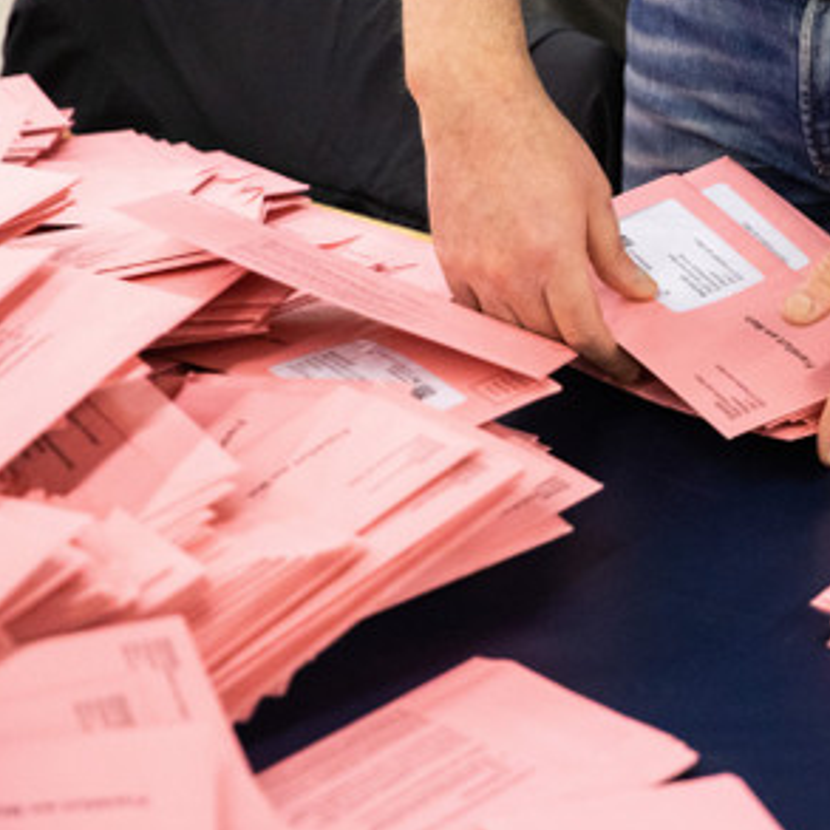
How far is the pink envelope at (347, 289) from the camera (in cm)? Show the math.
Opposite edges: (143, 201), (557, 371)
Real span ~ 18.1 cm
Span in the image = sqrt((557 - 143)**2 + (371 - 201)**2) = 448 px
Focal length ~ 3870 px
Distance = focal length * real span / span in the image = 3870 * 18.1 / 448 = 156.4 cm
